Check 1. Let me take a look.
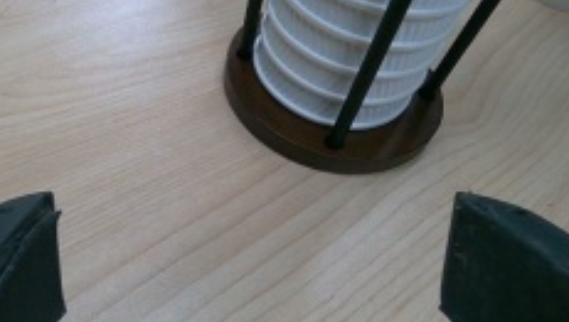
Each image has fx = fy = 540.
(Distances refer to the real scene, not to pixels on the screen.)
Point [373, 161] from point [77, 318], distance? 0.141m.
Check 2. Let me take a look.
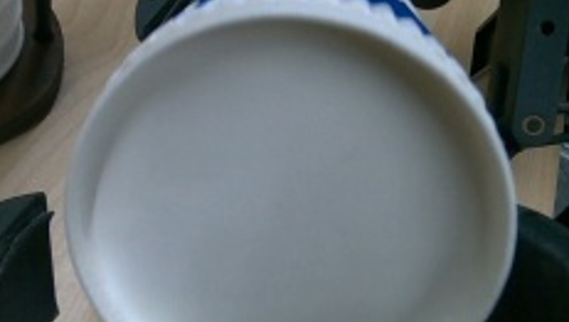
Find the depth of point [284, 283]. 0.070m.
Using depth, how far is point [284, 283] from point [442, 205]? 0.022m.
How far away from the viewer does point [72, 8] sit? 0.255m.
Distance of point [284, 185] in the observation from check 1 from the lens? 0.234m.
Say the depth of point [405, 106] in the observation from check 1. 0.262m.
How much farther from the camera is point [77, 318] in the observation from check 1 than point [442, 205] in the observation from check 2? 0.105m.
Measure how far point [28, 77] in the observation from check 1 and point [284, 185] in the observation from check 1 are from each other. 0.128m.
